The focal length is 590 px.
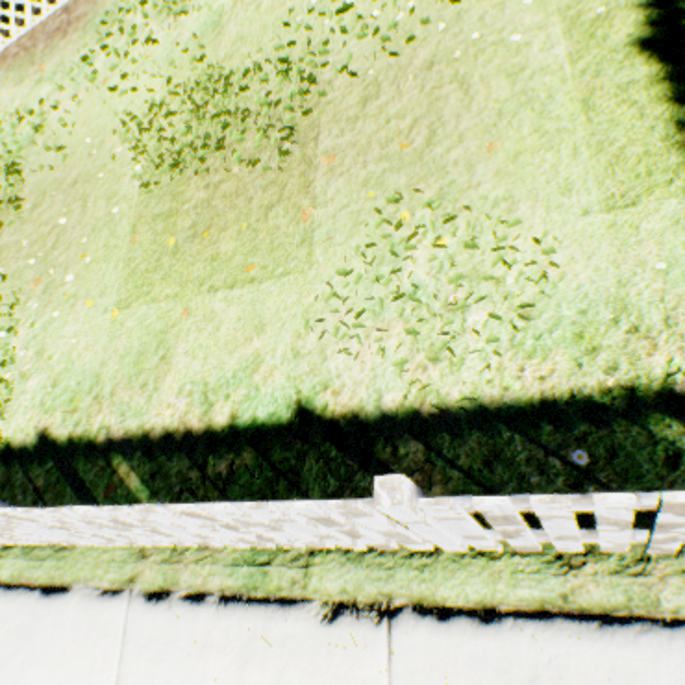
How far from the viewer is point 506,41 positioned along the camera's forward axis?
485cm

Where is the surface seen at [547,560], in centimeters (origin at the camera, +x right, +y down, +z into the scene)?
(102, 111, 318)

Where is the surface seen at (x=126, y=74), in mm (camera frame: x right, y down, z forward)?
(-2627, -3242, 6862)

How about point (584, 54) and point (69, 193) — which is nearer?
point (584, 54)

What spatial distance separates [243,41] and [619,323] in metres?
4.90

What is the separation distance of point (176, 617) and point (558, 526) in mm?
2466

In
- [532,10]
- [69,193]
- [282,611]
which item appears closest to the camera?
[282,611]

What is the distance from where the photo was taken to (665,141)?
399cm

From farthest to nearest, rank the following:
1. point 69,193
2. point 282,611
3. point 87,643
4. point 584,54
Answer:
1. point 69,193
2. point 584,54
3. point 87,643
4. point 282,611

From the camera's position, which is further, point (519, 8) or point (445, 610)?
point (519, 8)

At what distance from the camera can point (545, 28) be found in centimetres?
476

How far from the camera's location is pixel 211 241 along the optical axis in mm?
5148

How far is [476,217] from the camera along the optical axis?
4259 mm

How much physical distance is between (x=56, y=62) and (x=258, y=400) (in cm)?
653

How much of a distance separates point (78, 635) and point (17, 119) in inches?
259

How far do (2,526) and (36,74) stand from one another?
695 centimetres

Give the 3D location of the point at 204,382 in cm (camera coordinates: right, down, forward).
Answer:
(-109, 30, 452)

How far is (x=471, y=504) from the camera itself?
239cm

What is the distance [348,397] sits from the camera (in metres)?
4.03

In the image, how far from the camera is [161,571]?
386cm

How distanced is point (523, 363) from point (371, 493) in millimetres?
1203

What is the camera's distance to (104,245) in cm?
570

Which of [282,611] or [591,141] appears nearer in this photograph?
[282,611]
